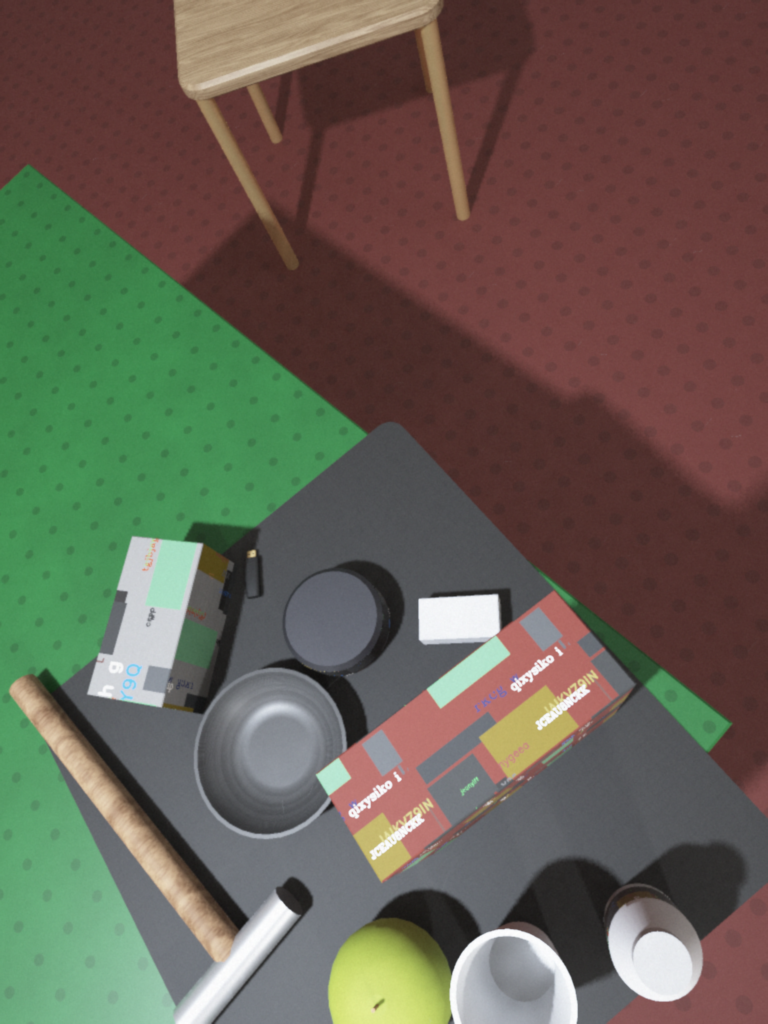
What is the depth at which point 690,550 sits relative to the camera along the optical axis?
118.8cm

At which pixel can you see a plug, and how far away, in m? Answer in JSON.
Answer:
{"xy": [252, 575], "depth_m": 0.643}

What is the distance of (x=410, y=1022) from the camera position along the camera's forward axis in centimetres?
44.5

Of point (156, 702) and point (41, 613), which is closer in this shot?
point (156, 702)

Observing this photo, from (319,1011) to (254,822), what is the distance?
0.137 metres

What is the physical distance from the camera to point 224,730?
59.6 cm

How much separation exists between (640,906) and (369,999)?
0.176 metres

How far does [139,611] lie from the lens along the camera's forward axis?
58.6 centimetres

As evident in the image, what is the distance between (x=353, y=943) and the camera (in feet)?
1.575

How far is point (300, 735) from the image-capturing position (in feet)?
1.933

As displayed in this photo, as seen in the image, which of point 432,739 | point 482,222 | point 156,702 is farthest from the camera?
point 482,222

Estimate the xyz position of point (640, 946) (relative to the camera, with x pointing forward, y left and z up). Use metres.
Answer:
(0.398, -0.141, -0.238)

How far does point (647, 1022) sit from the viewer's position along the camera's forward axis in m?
0.991

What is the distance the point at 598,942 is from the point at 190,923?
294 mm

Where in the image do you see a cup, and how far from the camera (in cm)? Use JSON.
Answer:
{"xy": [512, 980], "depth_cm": 49.8}

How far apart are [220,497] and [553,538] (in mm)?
718

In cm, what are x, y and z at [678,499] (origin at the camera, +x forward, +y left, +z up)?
(122.1, -49.5, 2.1)

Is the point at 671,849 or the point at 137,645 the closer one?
the point at 671,849

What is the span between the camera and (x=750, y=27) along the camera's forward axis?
1.517 meters
